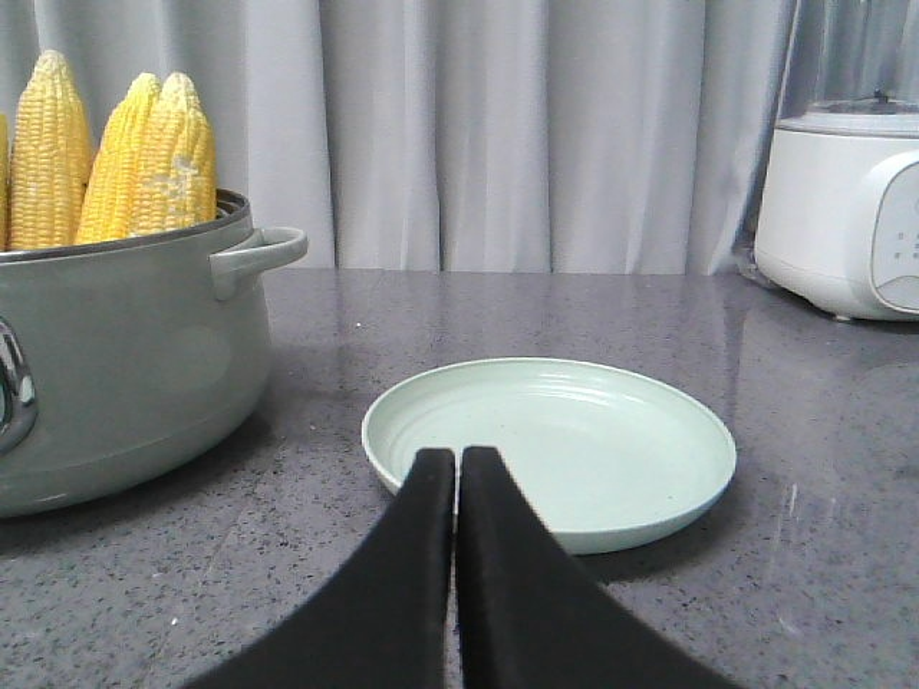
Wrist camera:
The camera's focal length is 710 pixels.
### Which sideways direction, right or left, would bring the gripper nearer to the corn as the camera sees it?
left

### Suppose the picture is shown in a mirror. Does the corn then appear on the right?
yes

